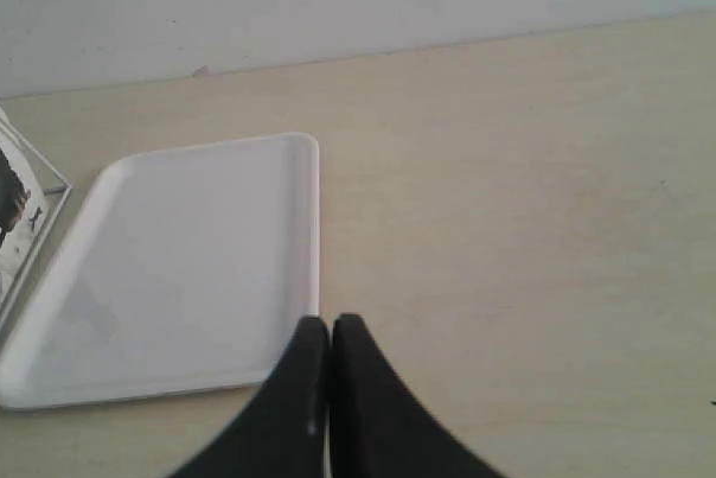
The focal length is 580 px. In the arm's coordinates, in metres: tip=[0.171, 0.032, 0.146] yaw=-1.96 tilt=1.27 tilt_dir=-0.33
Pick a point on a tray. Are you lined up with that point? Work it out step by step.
Tray: pixel (179, 282)
Going straight down, the gripper lands: below the image
Offset right in the image ≈ -0.134 m
Offset up in the image ≈ 0.203 m
Image right, in the arm's axes = (cos(yaw), sin(yaw)) = (cos(-1.96), sin(-1.96)) = (-0.379, -0.925)
Image up, in the arm's axes = (-sin(yaw), cos(yaw)) = (0.925, -0.379)
Move = offset right × image right + offset up × image up = -0.134 × (-0.379, -0.925) + 0.203 × (0.925, -0.379) = (0.239, 0.047) m
New position = tip + move = (0.171, 0.032) + (0.239, 0.047) = (0.410, 0.079) m
Distance to move = √(0.239² + 0.047²) = 0.244 m
Lined up (within 0.02 m)? 0.244 ≥ 0.02, so no
